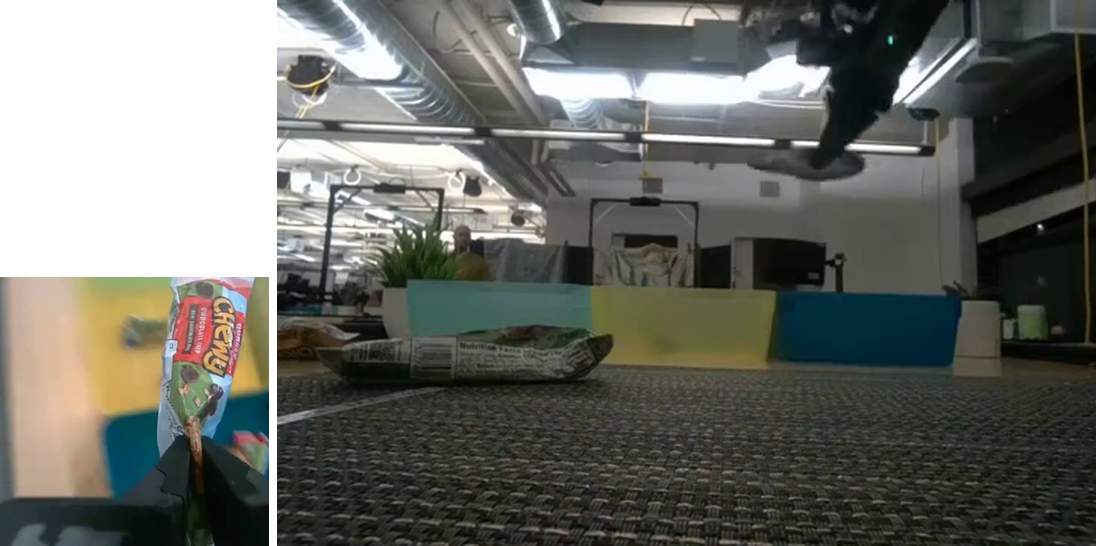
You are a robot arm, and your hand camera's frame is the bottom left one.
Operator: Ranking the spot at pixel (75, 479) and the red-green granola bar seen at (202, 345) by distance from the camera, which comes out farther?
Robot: The spot at pixel (75, 479) is deeper.
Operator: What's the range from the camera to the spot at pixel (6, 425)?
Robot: Estimated at 28.8 cm.
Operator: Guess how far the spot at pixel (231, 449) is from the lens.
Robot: Roughly 30.0 cm from the viewpoint.
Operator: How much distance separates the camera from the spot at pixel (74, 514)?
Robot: It's about 3.6 cm away.
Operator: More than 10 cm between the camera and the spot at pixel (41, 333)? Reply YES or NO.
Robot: YES
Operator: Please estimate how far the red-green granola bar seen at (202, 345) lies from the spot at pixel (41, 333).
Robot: It comes to 26.3 cm.
